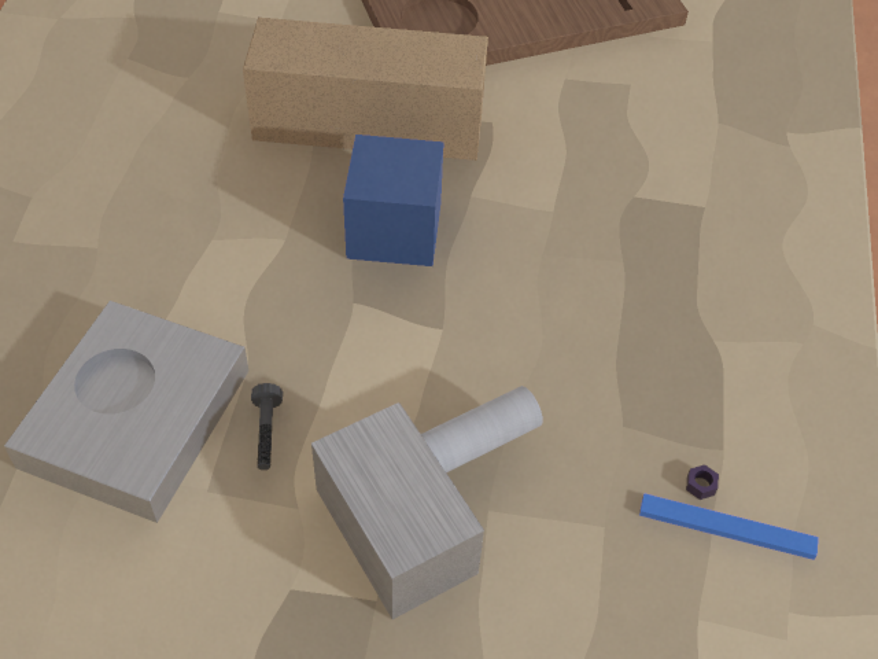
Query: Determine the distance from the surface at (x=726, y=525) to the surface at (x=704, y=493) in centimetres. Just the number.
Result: 1.7
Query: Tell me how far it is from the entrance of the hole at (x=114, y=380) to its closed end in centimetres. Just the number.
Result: 0.5
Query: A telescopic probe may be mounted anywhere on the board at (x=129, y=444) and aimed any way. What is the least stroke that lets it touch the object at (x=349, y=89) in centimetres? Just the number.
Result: 13.9
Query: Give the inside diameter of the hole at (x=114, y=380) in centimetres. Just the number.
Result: 3.6
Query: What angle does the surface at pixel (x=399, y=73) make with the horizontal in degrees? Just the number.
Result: 1
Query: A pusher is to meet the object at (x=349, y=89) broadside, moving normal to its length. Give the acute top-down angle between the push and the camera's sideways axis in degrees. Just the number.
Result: 87
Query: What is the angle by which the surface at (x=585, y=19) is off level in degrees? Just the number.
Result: 0
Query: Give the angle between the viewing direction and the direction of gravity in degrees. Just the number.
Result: 37
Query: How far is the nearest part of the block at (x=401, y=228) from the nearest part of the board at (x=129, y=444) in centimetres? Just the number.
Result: 8.2
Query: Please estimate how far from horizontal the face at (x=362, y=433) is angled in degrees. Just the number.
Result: 0
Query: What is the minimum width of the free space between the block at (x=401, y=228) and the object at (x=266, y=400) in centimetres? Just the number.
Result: 9.0
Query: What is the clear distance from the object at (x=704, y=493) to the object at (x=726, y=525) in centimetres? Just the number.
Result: 0.6
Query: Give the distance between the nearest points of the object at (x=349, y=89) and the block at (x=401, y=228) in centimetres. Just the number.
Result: 3.4
